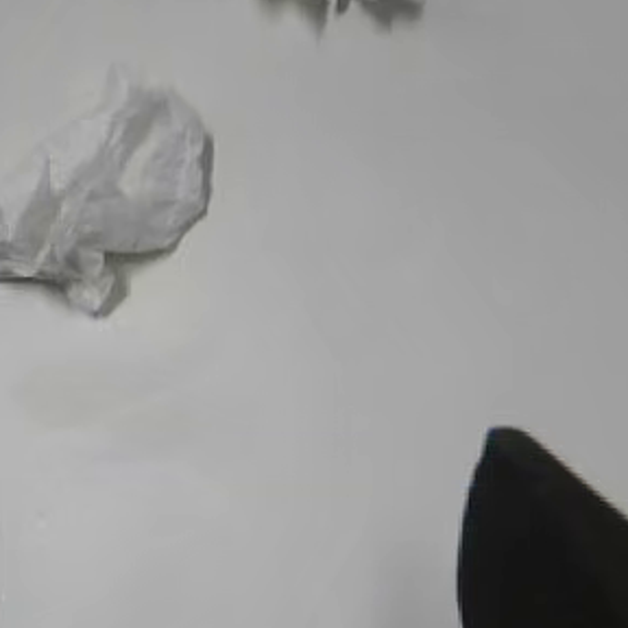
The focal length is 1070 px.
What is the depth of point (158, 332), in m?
0.30
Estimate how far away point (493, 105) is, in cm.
30.3
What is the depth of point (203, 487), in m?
0.28
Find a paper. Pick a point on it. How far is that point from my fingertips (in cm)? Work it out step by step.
Where the fingertips would meet: at (227, 525), depth ~ 12.1 cm
Paper: at (114, 186), depth ~ 28.4 cm
Forward = object depth - fingertip depth = 28.4 - 12.1 = 16.3 cm
Right of the fingertips ~ -3.2 cm
Down from the fingertips ~ -5.6 cm
Straight-line distance = sqrt(forward**2 + right**2 + down**2) = sqrt(16.3**2 + (-3.2)**2 + (-5.6)**2) = 17.5 cm
